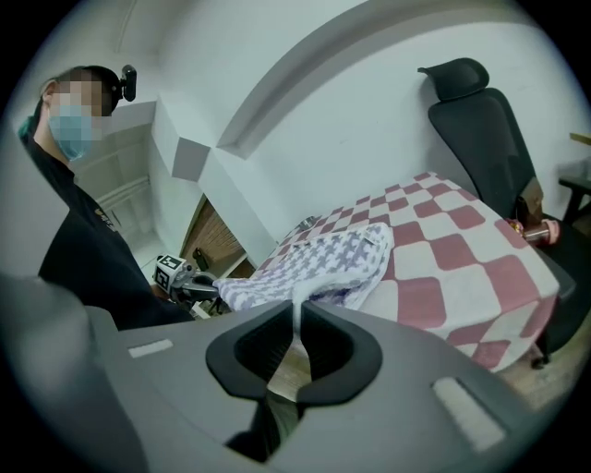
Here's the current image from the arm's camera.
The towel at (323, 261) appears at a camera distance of 0.32 m.
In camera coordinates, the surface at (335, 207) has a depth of 0.75 m.
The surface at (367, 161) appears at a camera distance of 0.55 m.
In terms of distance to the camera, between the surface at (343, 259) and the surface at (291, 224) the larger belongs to the surface at (291, 224).
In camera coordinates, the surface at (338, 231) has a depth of 0.49 m.
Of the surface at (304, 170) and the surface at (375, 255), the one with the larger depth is the surface at (304, 170).
